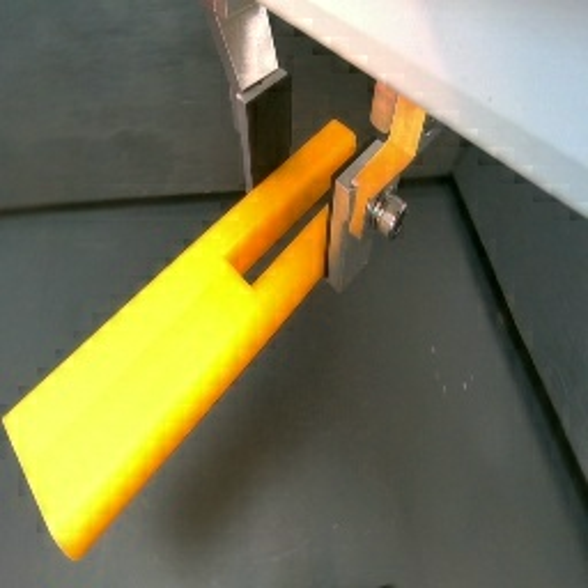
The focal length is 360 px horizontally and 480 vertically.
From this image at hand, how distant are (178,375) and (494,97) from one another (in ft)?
0.318

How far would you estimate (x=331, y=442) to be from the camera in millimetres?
202

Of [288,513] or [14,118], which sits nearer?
[288,513]

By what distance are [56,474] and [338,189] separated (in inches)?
4.04

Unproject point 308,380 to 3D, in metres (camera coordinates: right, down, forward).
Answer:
(0.013, 0.039, 0.218)

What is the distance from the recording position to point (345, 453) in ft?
0.653

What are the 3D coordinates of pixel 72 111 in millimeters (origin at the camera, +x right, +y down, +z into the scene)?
(-154, -98, 253)

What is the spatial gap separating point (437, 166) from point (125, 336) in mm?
258

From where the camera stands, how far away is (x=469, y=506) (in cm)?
18.9

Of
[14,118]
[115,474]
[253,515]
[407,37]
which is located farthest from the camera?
[14,118]

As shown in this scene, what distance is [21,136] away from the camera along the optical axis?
0.253 m

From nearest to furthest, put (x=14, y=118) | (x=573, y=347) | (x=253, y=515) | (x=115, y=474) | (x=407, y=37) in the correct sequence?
(x=407, y=37) < (x=115, y=474) < (x=253, y=515) < (x=573, y=347) < (x=14, y=118)

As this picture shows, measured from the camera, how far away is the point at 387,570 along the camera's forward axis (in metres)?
0.175

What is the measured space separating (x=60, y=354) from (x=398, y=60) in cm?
22.9

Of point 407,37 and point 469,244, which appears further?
point 469,244

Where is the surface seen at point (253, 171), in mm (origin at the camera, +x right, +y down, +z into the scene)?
(-14, -39, 151)

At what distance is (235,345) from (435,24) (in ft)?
0.285

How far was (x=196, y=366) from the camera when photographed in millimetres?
114

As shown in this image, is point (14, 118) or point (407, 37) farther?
point (14, 118)

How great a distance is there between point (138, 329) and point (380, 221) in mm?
84

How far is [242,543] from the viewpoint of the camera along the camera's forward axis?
178 millimetres

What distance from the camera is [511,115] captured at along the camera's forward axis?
0.060 metres

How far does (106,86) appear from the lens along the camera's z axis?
9.95 inches
